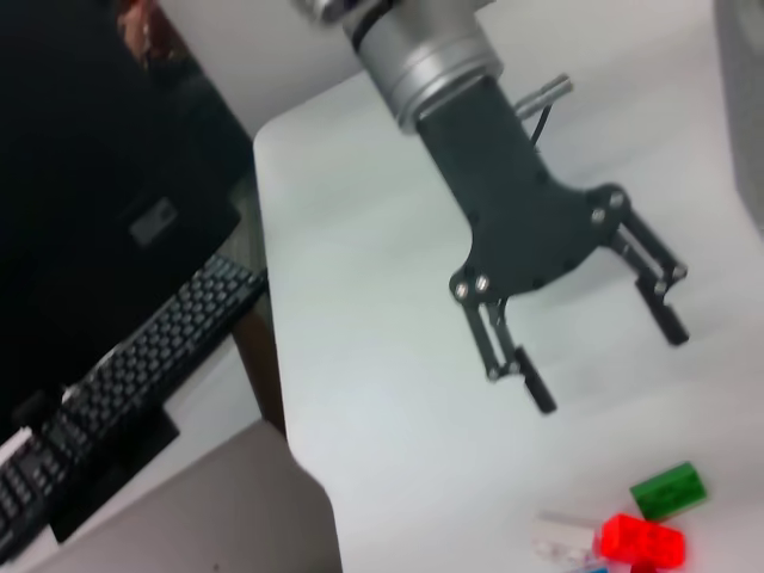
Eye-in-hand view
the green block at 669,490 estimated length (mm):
32
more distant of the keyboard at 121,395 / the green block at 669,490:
keyboard
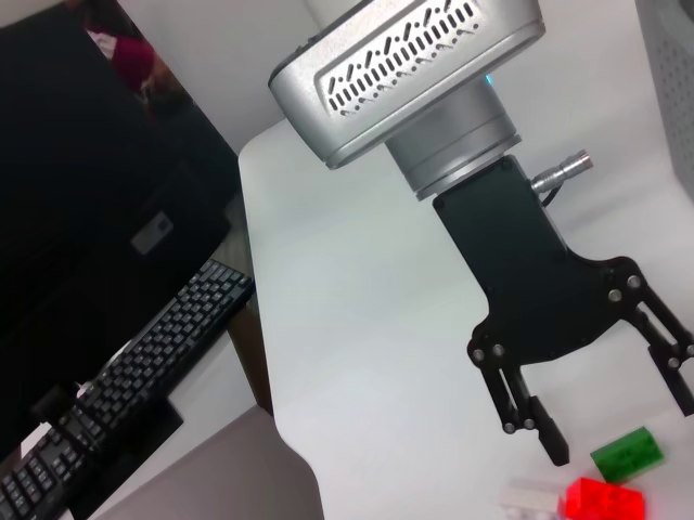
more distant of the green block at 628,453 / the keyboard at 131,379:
keyboard
